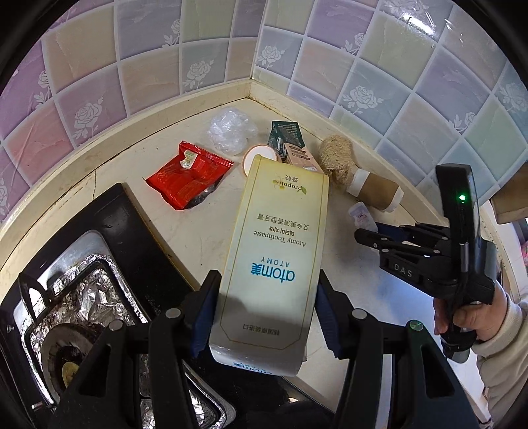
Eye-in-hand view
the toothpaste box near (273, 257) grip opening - 4.9 cm
